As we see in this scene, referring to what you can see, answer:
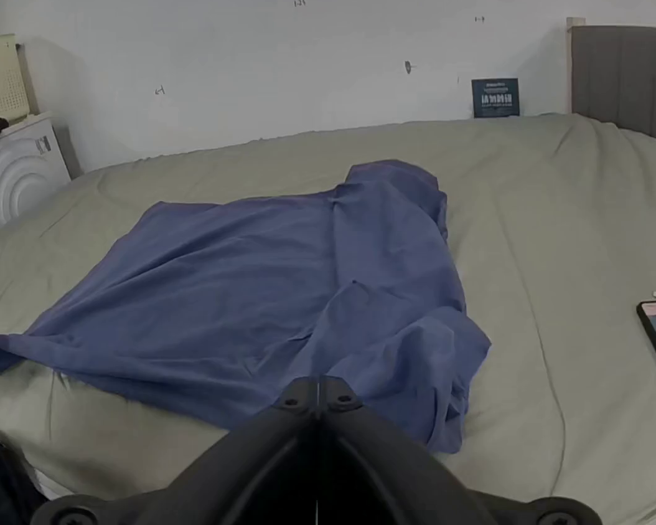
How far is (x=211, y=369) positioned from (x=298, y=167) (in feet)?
1.97

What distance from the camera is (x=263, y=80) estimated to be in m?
1.17

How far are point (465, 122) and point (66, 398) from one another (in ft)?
3.88

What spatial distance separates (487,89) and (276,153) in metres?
0.78

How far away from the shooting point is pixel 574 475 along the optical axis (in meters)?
0.19

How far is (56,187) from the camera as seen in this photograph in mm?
1296

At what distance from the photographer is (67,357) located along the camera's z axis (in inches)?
12.96

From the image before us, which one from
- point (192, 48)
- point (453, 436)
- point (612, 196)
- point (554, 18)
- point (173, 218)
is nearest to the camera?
point (453, 436)

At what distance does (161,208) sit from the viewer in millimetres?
683

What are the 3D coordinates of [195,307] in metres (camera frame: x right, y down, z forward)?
(-0.160, 0.056, 0.408)

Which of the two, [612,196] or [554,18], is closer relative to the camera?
[612,196]

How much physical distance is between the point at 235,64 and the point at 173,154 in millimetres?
423

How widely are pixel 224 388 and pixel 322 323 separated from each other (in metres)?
0.11

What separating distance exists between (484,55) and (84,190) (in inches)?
58.08

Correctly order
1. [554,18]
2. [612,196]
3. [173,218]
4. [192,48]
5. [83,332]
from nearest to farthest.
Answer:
[83,332]
[612,196]
[173,218]
[554,18]
[192,48]

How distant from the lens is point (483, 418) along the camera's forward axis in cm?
25.0

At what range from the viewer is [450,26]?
97.1 centimetres

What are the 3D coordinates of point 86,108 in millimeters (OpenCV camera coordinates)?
(-1146, -707, 1307)

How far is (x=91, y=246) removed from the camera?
61.7 centimetres

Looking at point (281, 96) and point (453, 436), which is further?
point (281, 96)

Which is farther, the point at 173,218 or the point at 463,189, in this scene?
the point at 173,218

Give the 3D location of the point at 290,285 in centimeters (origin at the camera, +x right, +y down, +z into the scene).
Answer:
(-4.4, 2.8, 42.0)

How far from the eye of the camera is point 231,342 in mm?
355
